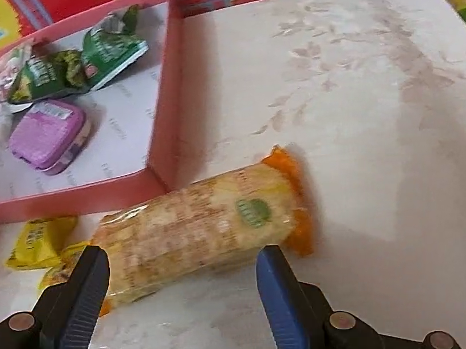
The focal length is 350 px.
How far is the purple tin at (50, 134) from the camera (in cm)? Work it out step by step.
Physical size ≈ 4.6 cm
Opposite edges: (31, 165), (70, 103)
Apparent size = √((70 − 31)² + (165 − 103)²) = 73 px
Depth = focal length × physical size ÷ apparent size = 350 × 4.6 ÷ 73 = 22.1 cm
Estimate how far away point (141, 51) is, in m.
0.213
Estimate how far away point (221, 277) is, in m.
0.145
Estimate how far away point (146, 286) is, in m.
0.134
